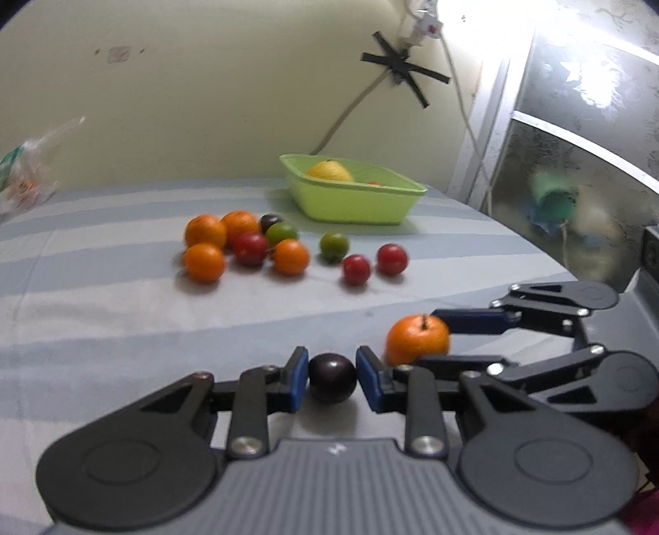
the green tomato at (335,246) how wide
In metres, please. Answer: Looks like 0.027 m.
Can you estimate how far the small orange fruit at (202,261) is from the lemon at (328,170)? In metres, please. Answer: approx 0.212 m
which is deeper the green tomato at (335,246) or the small orange fruit at (202,261) Answer: I'd go with the green tomato.
